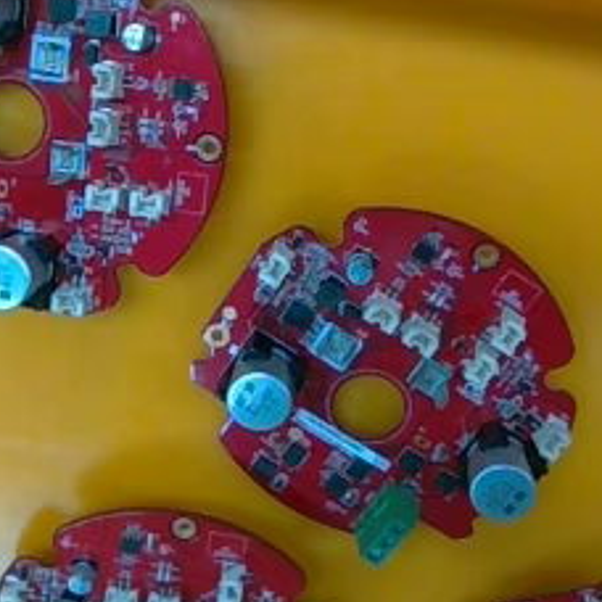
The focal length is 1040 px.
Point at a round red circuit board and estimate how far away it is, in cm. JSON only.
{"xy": [460, 331], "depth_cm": 25.5}
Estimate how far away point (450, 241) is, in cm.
24.9
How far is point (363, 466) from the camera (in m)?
0.269
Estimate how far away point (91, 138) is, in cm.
24.5
